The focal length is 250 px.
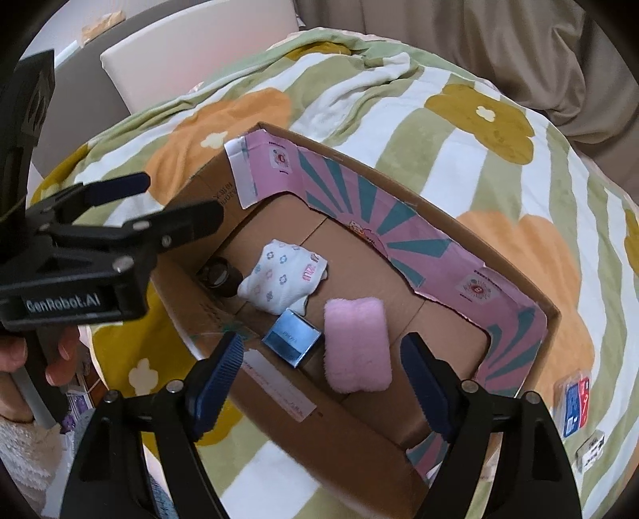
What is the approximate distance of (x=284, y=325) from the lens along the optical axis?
197 mm

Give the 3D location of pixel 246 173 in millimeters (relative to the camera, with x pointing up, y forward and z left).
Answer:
(101, 230, 74)

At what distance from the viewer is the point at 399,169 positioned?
0.29 metres

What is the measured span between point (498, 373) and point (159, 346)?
335 mm

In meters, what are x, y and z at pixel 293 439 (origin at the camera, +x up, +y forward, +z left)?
(-0.091, 0.110, 0.013)

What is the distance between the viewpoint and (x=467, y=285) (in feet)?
0.51

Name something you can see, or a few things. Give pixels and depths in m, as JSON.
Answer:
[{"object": "blue box", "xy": [294, 337], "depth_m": 0.192}, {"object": "dark jar", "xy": [218, 276], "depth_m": 0.235}, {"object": "open cardboard box", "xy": [340, 439], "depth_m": 0.133}, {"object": "white patterned cloth", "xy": [284, 280], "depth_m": 0.206}]

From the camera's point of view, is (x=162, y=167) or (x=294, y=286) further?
(x=162, y=167)

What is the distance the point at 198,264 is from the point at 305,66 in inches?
15.94

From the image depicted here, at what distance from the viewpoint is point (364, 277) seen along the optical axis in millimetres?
233

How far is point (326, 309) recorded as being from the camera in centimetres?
19.9

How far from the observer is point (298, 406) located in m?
0.14

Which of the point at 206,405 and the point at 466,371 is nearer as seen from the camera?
the point at 206,405

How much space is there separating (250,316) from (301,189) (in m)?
0.14

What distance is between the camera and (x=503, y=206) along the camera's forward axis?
243 millimetres

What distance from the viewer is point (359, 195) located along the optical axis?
18.6 cm

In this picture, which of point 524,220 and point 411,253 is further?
point 524,220

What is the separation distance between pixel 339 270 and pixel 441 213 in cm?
12.3
